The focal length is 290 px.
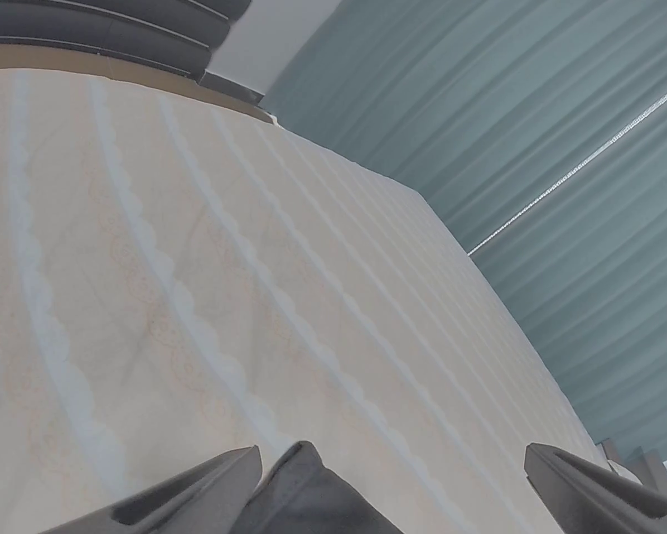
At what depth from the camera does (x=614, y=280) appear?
923mm

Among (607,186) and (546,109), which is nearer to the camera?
(607,186)

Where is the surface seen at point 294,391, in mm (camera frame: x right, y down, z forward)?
(-27, 78, 175)

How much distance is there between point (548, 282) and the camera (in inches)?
43.39

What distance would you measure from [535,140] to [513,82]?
30.5 cm

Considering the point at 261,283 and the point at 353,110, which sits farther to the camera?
the point at 353,110

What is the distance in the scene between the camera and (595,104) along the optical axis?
88.9 cm

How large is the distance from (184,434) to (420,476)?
0.172 meters

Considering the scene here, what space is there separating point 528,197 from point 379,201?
3.040ft

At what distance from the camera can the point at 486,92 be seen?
3.808 ft

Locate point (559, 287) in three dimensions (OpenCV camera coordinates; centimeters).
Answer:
(102.9, 6.3, 107.3)

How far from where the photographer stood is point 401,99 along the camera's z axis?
1.398 m

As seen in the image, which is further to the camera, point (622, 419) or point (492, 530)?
point (622, 419)

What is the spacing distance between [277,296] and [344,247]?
0.151 metres

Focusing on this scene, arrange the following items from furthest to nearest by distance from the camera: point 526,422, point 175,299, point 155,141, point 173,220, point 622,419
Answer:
point 622,419 → point 526,422 → point 155,141 → point 173,220 → point 175,299

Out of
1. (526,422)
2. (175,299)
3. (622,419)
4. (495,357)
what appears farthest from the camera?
(622,419)

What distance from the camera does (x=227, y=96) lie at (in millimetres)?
1717

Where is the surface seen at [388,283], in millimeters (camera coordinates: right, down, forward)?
(72, 21, 378)

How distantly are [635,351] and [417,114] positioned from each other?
5.284ft

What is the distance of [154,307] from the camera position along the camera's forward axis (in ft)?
0.510

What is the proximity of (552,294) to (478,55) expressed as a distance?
4.021 ft

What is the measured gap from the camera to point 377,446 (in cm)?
18.0

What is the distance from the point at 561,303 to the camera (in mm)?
1071
